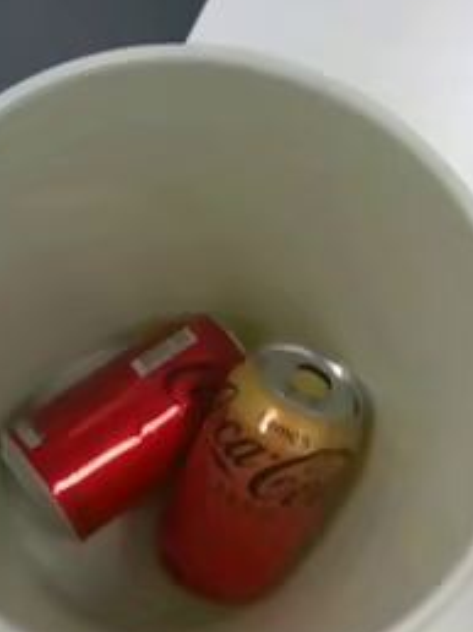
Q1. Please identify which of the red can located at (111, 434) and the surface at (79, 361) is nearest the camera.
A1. The red can located at (111, 434)

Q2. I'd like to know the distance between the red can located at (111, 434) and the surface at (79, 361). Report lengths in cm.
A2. 7.6 cm

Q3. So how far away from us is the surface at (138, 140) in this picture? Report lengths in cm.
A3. 37.4 cm

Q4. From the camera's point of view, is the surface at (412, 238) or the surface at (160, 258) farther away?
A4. The surface at (160, 258)

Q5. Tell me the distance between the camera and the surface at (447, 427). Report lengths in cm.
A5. 36.5 cm

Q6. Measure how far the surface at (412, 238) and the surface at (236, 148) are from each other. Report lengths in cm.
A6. 7.7 cm

